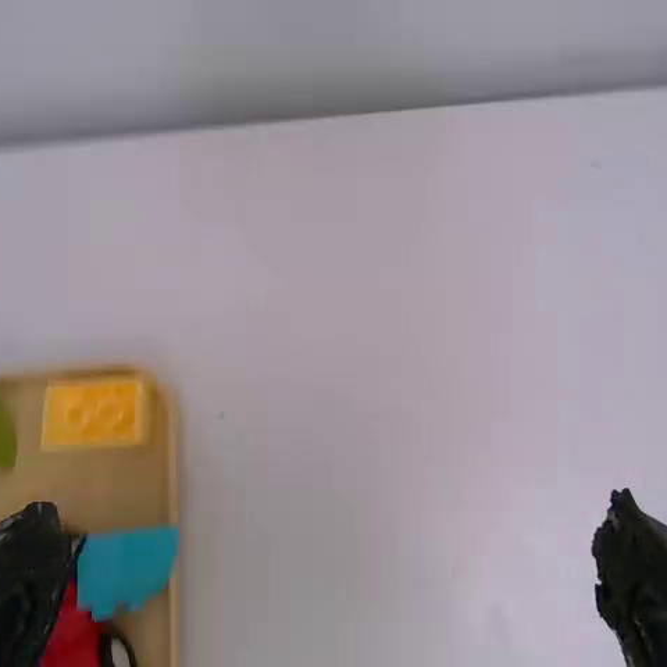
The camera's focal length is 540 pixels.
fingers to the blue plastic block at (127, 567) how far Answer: 17.6 cm, roughly.
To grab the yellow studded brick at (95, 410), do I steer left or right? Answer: left
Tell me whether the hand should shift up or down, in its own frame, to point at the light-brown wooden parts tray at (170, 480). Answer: Move the gripper down.
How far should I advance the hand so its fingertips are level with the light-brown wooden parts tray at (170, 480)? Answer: Around 14.4 cm forward.
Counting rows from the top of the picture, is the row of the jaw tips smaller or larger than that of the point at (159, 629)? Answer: The row number is smaller for the jaw tips.
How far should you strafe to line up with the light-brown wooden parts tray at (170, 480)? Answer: About 7.8 cm to the left, I think.
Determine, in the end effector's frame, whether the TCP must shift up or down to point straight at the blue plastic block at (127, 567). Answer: To aim directly at the blue plastic block at (127, 567), the end effector must shift, in its own frame, down.
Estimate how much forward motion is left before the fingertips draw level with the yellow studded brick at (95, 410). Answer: 15.4 cm more.
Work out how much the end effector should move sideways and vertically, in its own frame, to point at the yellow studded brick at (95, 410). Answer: You'd move 11.4 cm to the left and 7.7 cm down.
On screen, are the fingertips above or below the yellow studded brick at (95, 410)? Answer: The fingertips appear below the yellow studded brick at (95, 410) in the picture.
